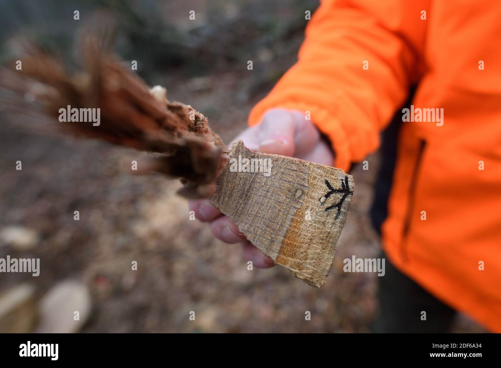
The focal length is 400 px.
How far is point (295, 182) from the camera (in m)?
0.375
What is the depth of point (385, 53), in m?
0.459
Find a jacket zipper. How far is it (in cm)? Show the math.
Position in the image: (411, 199)
Opposite edges: (402, 258), (422, 140)
Size in the image = √((422 - 402)² + (258 - 140)²) = 120 px
Physical size ≈ 15.2 cm
Depth = focal length × physical size / size in the image = 400 × 15.2 / 120 = 50.7 cm
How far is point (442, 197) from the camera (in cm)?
45.5
